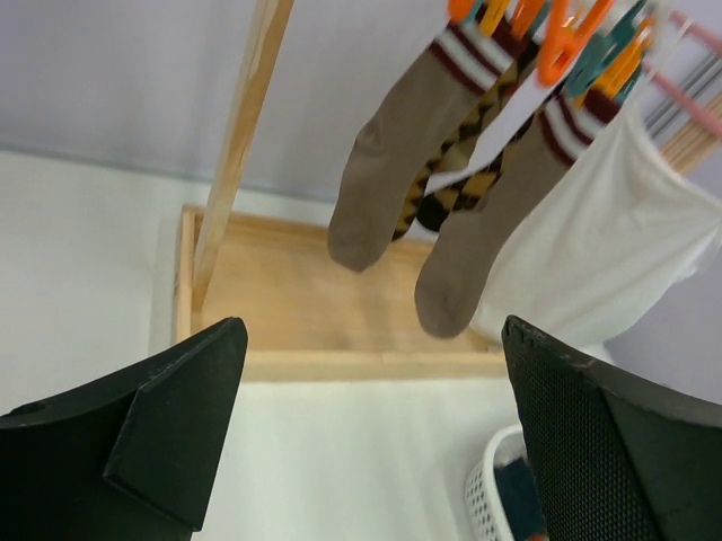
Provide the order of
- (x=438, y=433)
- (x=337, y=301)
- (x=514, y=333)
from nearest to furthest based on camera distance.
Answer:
(x=514, y=333), (x=438, y=433), (x=337, y=301)

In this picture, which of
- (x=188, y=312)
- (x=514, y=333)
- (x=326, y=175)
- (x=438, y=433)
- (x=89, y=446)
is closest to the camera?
(x=89, y=446)

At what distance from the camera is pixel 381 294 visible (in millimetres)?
711

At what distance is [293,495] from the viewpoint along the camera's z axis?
46.7 centimetres

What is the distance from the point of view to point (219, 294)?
583mm

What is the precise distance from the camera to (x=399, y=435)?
22.29 inches

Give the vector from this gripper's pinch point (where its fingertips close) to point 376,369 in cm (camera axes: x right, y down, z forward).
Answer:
(1.1, 11.0, 43.0)

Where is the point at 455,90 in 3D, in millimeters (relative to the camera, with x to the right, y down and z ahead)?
(81, -167, 405)

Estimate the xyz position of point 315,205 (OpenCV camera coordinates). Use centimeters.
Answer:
(-9.3, -11.8, 79.4)

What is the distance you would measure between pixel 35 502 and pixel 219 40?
0.632 m

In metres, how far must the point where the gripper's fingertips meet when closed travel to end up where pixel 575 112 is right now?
0.305

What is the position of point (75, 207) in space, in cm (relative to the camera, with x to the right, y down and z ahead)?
(-38.8, -8.4, 58.0)

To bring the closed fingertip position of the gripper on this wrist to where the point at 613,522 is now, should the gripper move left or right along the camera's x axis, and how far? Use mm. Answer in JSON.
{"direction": "right", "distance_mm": 44}

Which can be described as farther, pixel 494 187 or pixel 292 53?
pixel 292 53

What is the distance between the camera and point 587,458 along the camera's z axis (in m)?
0.089

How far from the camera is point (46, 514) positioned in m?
0.065

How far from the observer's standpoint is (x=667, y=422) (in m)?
0.065

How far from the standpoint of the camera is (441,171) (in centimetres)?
49.3

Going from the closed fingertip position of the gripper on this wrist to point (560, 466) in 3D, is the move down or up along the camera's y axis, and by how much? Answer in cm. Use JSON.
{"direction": "down", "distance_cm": 2.7}

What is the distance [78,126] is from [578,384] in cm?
73.2

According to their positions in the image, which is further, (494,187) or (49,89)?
(49,89)

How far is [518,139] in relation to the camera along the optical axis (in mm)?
408

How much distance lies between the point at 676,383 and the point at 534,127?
69.0 cm

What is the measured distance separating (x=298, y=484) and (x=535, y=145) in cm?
41.7

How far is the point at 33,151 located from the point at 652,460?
782 millimetres

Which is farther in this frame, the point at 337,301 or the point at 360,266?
the point at 337,301

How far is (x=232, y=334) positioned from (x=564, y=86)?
0.343m
